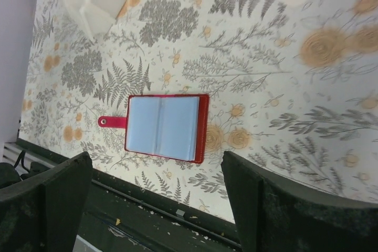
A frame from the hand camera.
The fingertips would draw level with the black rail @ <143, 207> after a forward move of 7 centimetres.
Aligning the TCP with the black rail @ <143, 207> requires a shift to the left.
